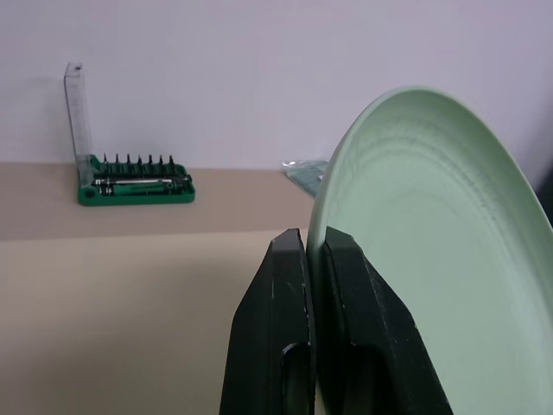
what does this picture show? a black gripper is holding a pale green plate over a light surface, with a green screwdriver bit set and a small plastic packet near the wall behind it.
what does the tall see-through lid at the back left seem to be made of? clear plastic
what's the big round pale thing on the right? a light green plate
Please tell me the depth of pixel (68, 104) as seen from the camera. 45.6 centimeters
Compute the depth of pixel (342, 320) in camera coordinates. 6.3 centimeters
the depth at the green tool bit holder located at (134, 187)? 47.2 centimeters
